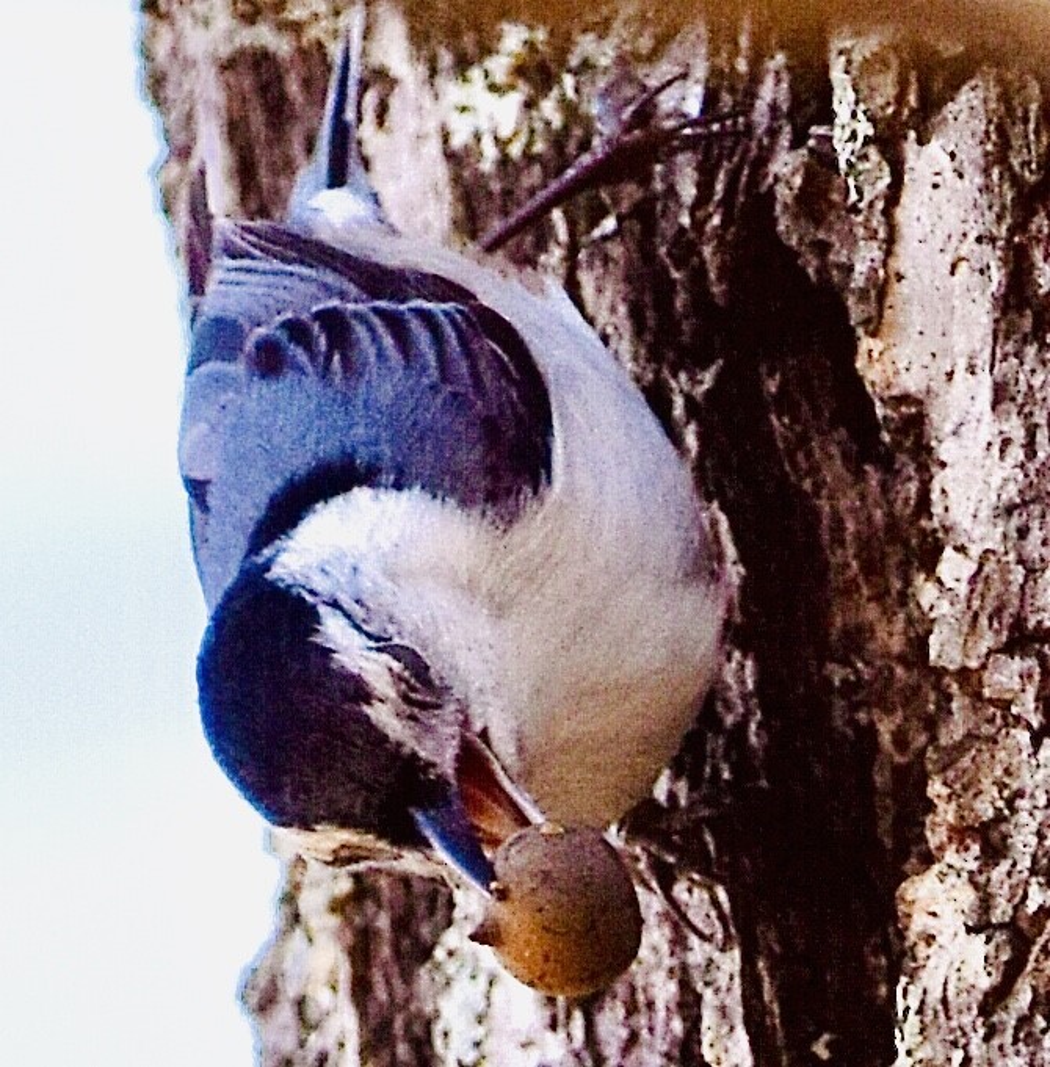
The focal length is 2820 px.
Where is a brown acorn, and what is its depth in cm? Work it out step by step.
Location: (561, 911)
Endpoints: (536, 826), (586, 994)
Apparent size = sqrt((586 - 536)^2 + (994 - 826)^2) = 175 px
Actual size ≈ 1.7 cm
Distance = focal length * actual size / apparent size = 2820 * 1.7 / 175 = 27.4 cm
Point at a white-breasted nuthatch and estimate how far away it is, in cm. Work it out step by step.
Location: (431, 536)
Endpoints: (356, 22), (519, 824)
Apparent size = sqrt((519 - 356)^2 + (824 - 22)^2) = 818 px
Actual size ≈ 8.8 cm
Distance = focal length * actual size / apparent size = 2820 * 8.8 / 818 = 30.3 cm
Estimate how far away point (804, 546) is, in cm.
31.8
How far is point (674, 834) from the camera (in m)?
0.330
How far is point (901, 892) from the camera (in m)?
0.310
